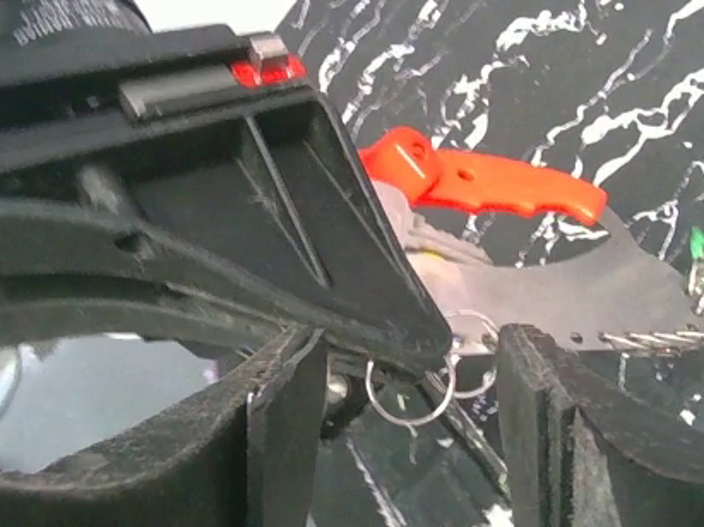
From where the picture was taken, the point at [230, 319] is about 17.9 centimetres away.
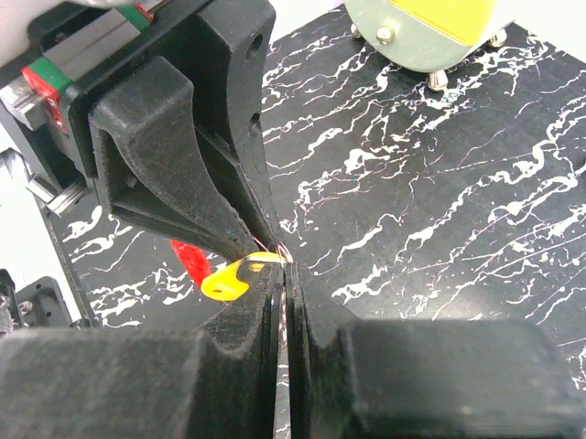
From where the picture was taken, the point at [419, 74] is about 50.8 centimetres away.
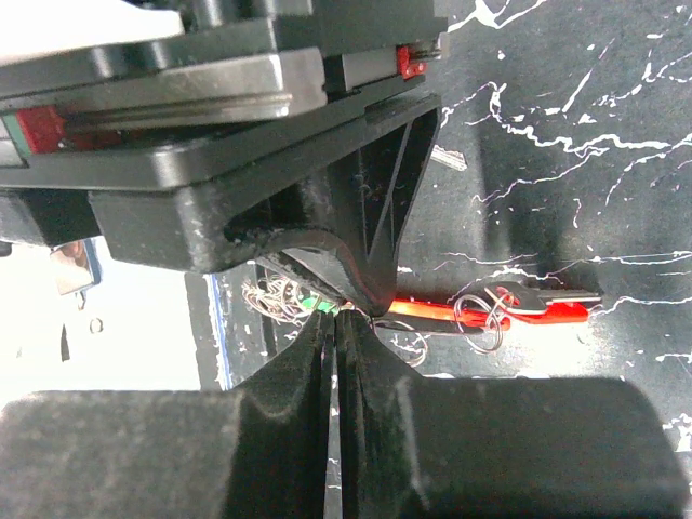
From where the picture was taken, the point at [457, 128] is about 22.3 centimetres away.
